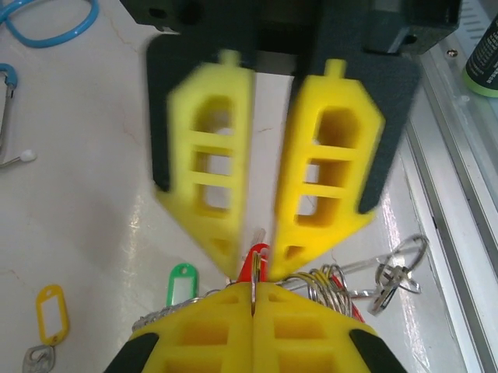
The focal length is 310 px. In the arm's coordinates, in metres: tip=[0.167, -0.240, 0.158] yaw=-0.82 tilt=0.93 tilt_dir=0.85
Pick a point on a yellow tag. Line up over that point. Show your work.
Yellow tag: pixel (50, 305)
Spot straight below the gripper: (284, 324)
Offset right in the image ~ -0.189 m
Offset up in the image ~ 0.017 m
Image right, in the arm's axes = (cos(yaw), sin(yaw)) = (cos(-0.82), sin(-0.82)) = (0.682, -0.731)
Image up, in the arm's axes = (-sin(yaw), cos(yaw)) = (0.731, 0.682)
Move = offset right * image right + offset up * image up = -0.189 * (0.682, -0.731) + 0.017 * (0.731, 0.682) = (-0.116, 0.150) m
New position = tip + move = (0.167, -0.240) + (-0.116, 0.150) = (0.051, -0.090) m
Distance to move = sqrt((-0.116)**2 + 0.150**2) = 0.190 m
Lined up before the move (within 0.02 m)? 0.190 >= 0.02, so no
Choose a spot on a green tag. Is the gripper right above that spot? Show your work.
Green tag: pixel (184, 277)
Spot straight below the gripper: (284, 324)
Offset right in the image ~ -0.078 m
Offset up in the image ~ 0.036 m
Image right, in the arm's axes = (cos(yaw), sin(yaw)) = (cos(-0.82), sin(-0.82)) = (0.682, -0.731)
Image up, in the arm's axes = (-sin(yaw), cos(yaw)) = (0.731, 0.682)
Move = offset right * image right + offset up * image up = -0.078 * (0.682, -0.731) + 0.036 * (0.731, 0.682) = (-0.027, 0.082) m
New position = tip + move = (0.167, -0.240) + (-0.027, 0.082) = (0.140, -0.158) m
Distance to move = sqrt((-0.027)**2 + 0.082**2) = 0.086 m
Lined up (within 0.02 m)? 0.086 >= 0.02, so no
